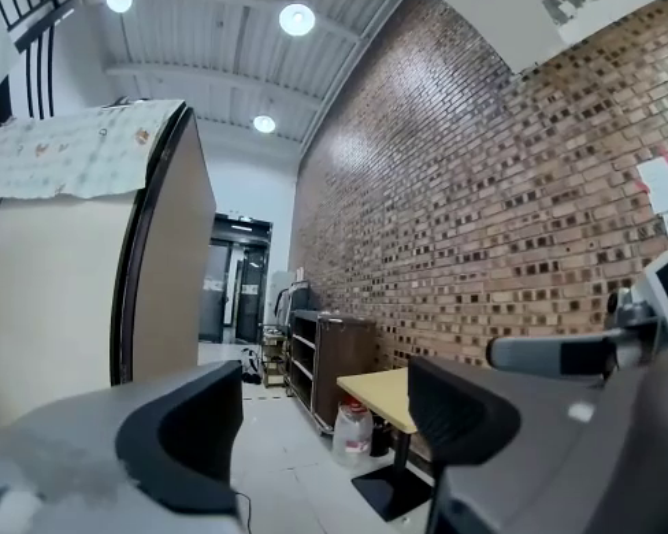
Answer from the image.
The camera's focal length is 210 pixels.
The image puts the plastic jug near (352,431) at a depth of 4.0 ft.
The image puts point (260,178) at a depth of 17.7 ft.
The image puts point (196,230) at a depth of 3.2 ft.
The image puts point (289,163) at a depth of 19.2 ft.
